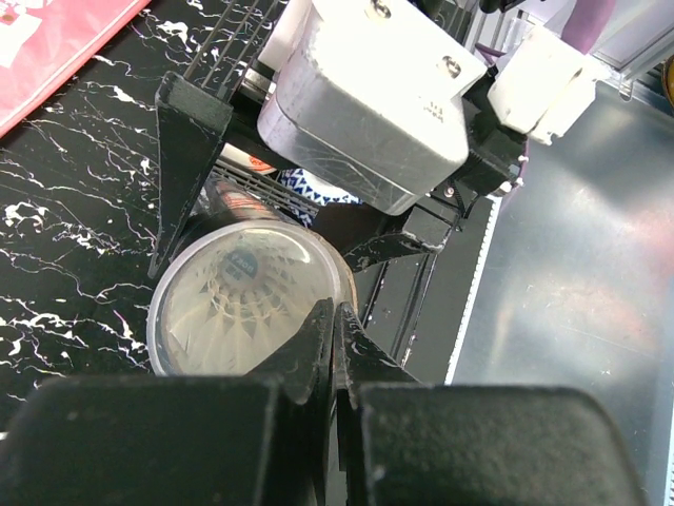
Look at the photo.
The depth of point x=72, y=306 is 45.0 centimetres.
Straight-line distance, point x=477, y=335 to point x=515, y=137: 49.2 centimetres.
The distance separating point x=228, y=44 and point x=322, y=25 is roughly 56.3 centimetres.
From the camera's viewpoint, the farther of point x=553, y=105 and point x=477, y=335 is point x=477, y=335.
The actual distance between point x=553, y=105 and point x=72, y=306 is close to 50.5 centimetres.
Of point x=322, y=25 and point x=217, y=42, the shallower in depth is point x=322, y=25.
